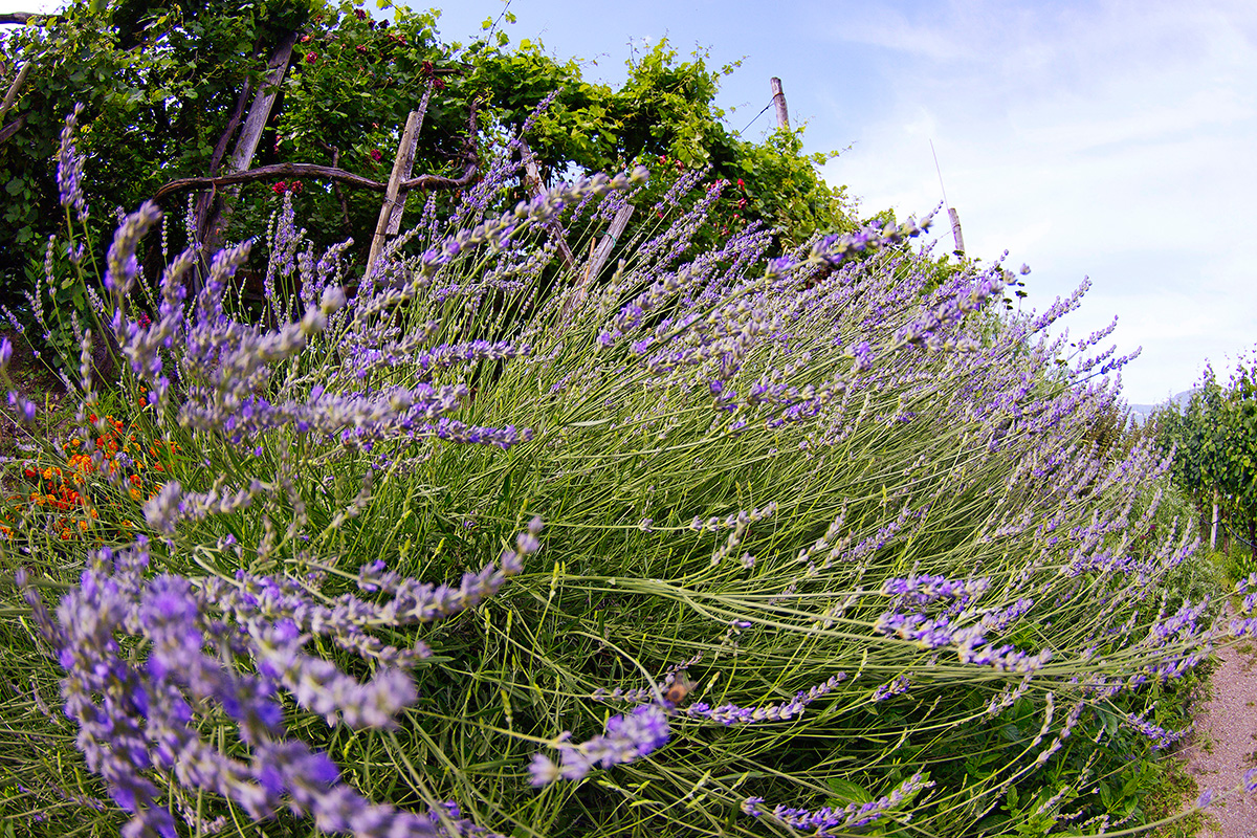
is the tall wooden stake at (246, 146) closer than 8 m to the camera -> yes
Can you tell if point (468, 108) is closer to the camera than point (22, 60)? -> no
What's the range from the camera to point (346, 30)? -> 3.87 m, roughly.
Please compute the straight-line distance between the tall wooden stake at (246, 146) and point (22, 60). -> They're about 0.87 m apart.
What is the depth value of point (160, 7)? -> The camera is 3.54 m from point (160, 7).
